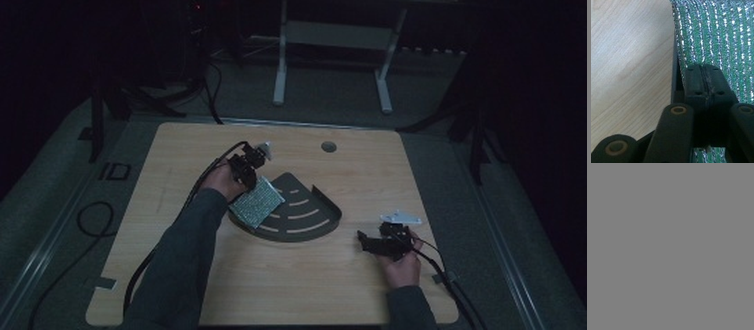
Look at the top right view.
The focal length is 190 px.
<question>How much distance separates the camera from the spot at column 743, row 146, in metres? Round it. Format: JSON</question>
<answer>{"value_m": 0.06}</answer>
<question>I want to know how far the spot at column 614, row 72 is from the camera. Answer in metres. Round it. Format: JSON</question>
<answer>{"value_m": 0.17}</answer>
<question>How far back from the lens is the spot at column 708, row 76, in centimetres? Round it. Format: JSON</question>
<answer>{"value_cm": 10}</answer>
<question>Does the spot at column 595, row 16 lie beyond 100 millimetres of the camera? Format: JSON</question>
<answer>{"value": true}</answer>
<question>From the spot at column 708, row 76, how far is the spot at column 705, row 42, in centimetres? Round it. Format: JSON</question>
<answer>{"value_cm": 3}</answer>
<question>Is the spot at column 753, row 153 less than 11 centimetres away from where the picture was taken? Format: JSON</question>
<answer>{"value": true}</answer>
